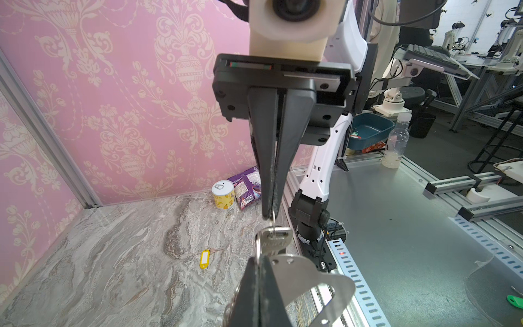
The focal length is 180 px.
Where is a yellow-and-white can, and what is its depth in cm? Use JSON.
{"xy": [224, 186], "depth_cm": 63.2}
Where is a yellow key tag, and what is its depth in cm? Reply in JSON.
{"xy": [206, 253], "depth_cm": 50.0}
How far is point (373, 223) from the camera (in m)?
0.55
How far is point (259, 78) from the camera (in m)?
0.12
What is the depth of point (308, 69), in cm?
13.2
